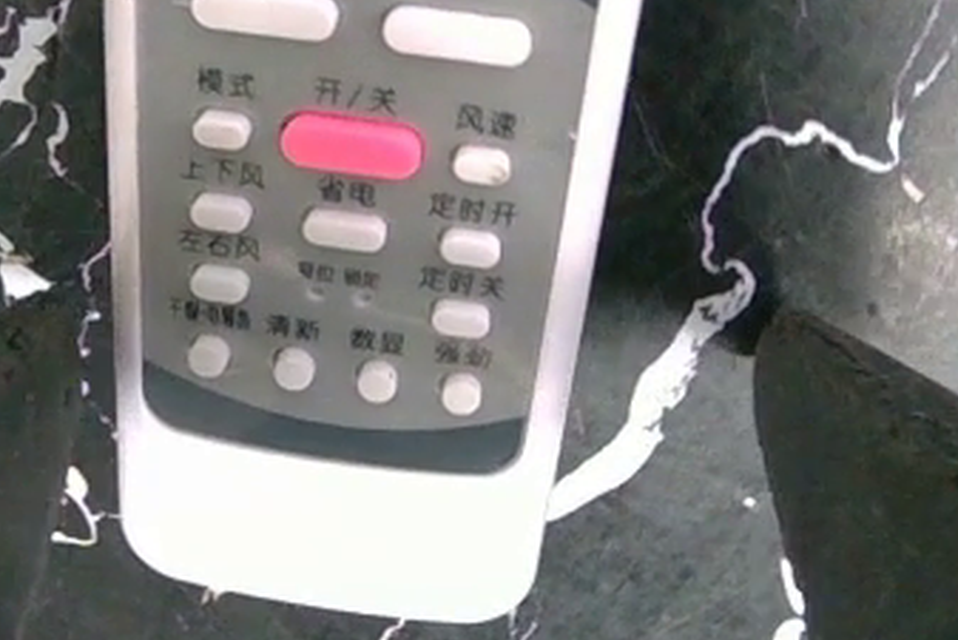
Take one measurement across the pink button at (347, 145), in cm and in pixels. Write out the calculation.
Actual size ≈ 1.4 cm
Edges: (281, 137), (422, 155)
Size in the image = √((422 - 281)² + (155 - 137)²) = 142 px
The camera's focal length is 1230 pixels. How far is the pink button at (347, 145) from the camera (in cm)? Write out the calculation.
Distance = focal length · actual size / size in the image = 1230 · 1.4 / 142 = 12.1 cm
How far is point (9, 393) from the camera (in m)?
0.131
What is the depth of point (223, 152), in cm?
12.6
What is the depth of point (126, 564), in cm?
18.0
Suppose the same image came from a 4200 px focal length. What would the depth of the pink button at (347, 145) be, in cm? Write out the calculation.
Distance = focal length · actual size / size in the image = 4200 · 1.4 / 142 = 41.4 cm
